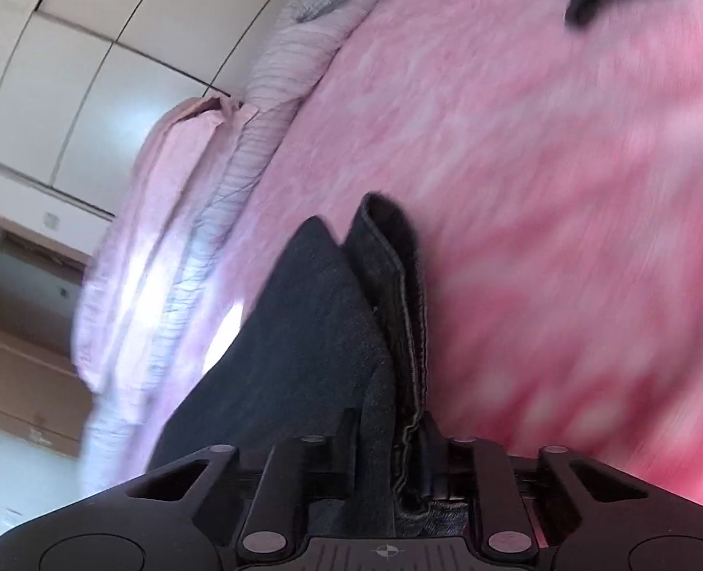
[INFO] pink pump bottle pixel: pink pump bottle not found
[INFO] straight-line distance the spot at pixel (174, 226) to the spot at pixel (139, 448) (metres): 0.650
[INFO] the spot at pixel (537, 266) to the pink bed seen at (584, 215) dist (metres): 0.027
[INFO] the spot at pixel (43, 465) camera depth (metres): 1.736
